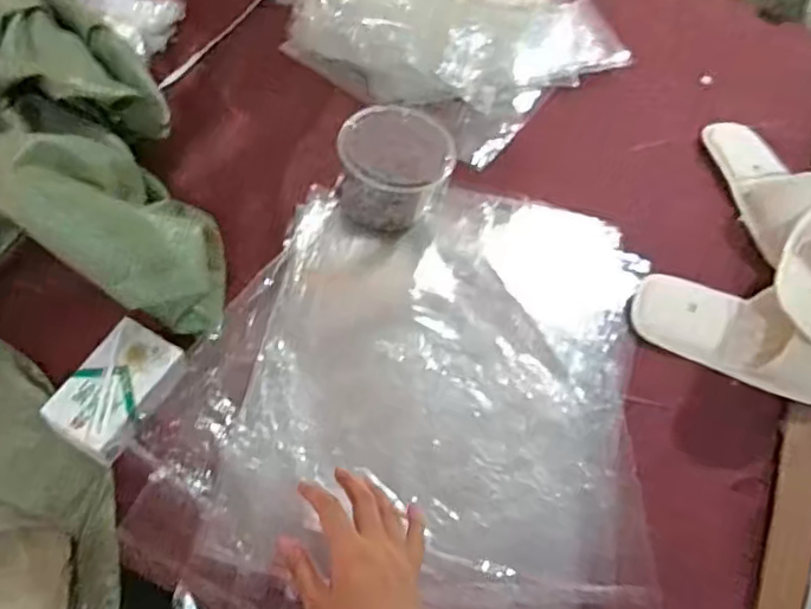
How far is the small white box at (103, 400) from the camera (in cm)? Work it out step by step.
Edges: (157, 333), (71, 444)
True span ≈ 12.0 cm
Span in pixels = √((157 − 71)² + (444 − 333)²) = 140 px
Focal length ≈ 680 px
Depth = focal length × true span / span in pixels = 680 × 12.0 / 140 = 58.3 cm
